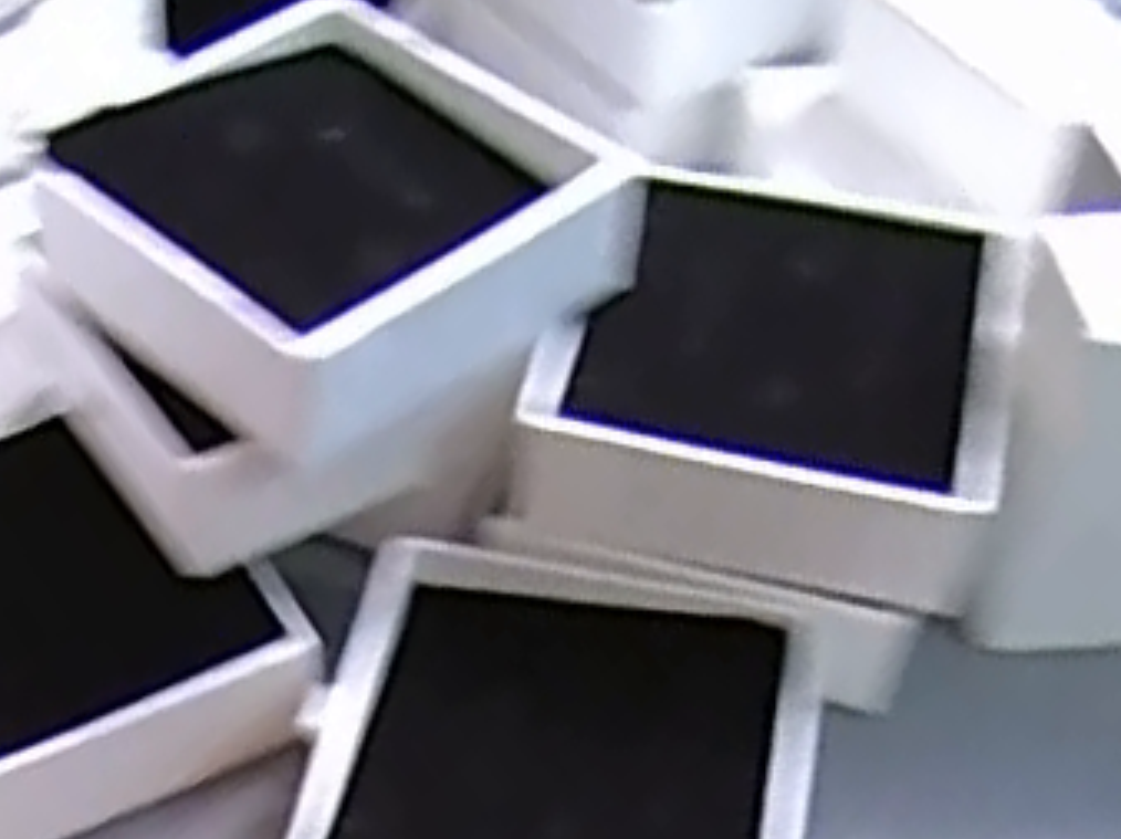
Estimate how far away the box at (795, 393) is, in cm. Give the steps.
Endpoints: (533, 355), (1006, 440)
True size ≈ 10.0 cm
Size in pixels = √((1006 − 533)² + (440 − 355)²) = 481 px
Focal length ≈ 1920 px
Depth = focal length × true size ÷ size in pixels = 1920 × 10.0 ÷ 481 = 39.9 cm
